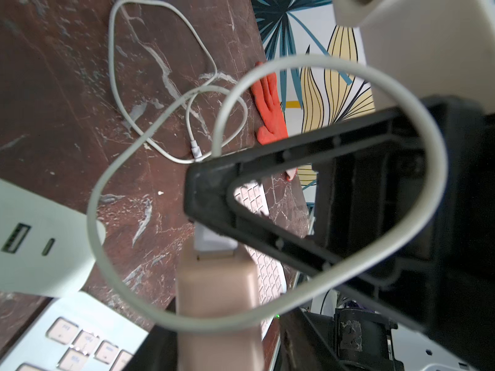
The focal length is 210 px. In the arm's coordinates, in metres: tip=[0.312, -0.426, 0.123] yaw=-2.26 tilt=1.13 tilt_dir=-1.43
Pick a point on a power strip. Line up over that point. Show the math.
Power strip: pixel (12, 240)
Going straight down, the gripper lands at: (231, 302)
Error right in the image ≈ -0.063 m
Error up in the image ≈ 0.027 m
Image right, in the arm's axes = (cos(yaw), sin(yaw)) = (cos(-2.26), sin(-2.26)) = (-0.636, -0.772)
Image up, in the arm's axes = (-sin(yaw), cos(yaw)) = (0.772, -0.636)
Move = error right · image right + error up · image up = -0.063 · (-0.636, -0.772) + 0.027 · (0.772, -0.636) = (0.061, 0.031) m
Goal = tip + move = (0.312, -0.426) + (0.061, 0.031) = (0.373, -0.395) m
Distance to move = √(0.061² + 0.031²) = 0.068 m
Lined up before the move (within 0.02 m)? 0.068 ≥ 0.02, so no
